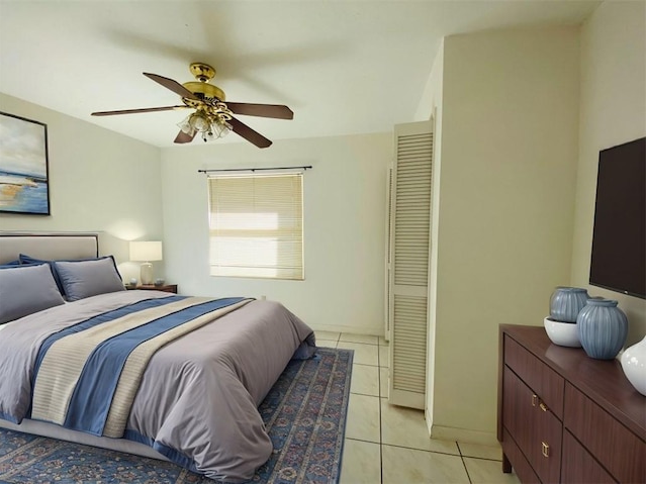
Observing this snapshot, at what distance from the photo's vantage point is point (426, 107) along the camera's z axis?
245 centimetres

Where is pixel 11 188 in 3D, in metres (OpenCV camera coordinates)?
(-2.85, -0.49, 2.62)

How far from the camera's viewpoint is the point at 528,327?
58.2 inches

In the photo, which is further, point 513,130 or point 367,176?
point 367,176

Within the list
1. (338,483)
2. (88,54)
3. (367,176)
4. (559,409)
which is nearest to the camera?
(559,409)

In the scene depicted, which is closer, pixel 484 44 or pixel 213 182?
pixel 484 44

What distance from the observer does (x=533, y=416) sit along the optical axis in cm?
124

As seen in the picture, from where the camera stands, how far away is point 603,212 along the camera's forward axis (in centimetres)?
119

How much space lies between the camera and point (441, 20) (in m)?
1.64

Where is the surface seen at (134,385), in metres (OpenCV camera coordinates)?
(-1.02, 0.78, 1.55)

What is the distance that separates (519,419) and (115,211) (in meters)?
4.33

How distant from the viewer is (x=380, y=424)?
2011mm

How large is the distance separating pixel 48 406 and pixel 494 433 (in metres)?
2.68

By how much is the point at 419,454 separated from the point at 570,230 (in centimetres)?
160

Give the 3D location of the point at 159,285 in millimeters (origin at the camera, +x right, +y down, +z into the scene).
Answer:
(-2173, 576, 3802)

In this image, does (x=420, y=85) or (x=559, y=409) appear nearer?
(x=559, y=409)

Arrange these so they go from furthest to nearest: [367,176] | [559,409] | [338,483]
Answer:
[367,176], [338,483], [559,409]

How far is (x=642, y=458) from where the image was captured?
723 mm

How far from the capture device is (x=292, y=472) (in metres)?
1.56

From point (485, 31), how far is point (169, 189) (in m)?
4.10

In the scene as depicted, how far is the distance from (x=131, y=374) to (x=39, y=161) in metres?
2.61

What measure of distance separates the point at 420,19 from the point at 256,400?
8.38ft

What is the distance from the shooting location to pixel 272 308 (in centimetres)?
264
